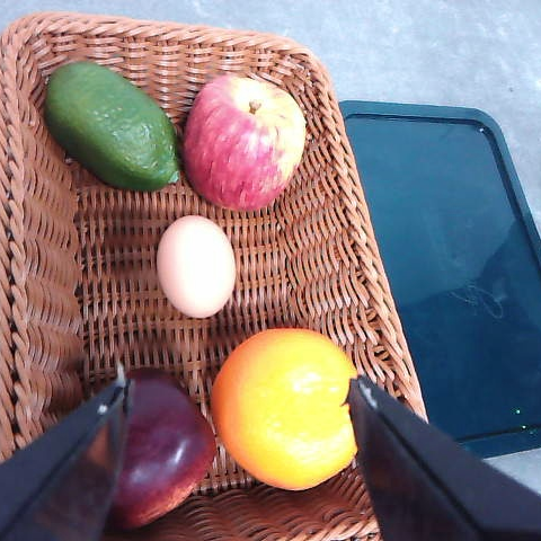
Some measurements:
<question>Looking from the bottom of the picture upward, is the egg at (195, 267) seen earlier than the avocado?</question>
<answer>yes</answer>
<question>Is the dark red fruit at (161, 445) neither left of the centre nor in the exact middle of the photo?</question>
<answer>no</answer>
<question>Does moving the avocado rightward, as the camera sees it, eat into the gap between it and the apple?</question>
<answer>yes</answer>
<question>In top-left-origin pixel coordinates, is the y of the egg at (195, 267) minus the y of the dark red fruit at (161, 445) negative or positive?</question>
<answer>negative</answer>
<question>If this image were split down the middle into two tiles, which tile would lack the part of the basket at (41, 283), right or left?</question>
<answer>right</answer>
